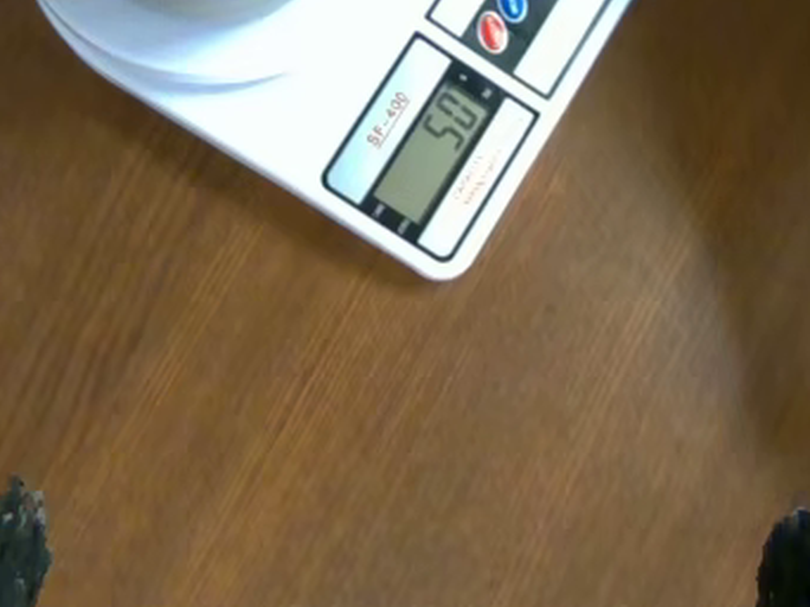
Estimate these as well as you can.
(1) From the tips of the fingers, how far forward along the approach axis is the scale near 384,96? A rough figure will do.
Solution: Looking down the gripper's axis, the fingertips are behind the scale near 384,96 by 21 cm.
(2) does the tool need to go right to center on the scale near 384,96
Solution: no
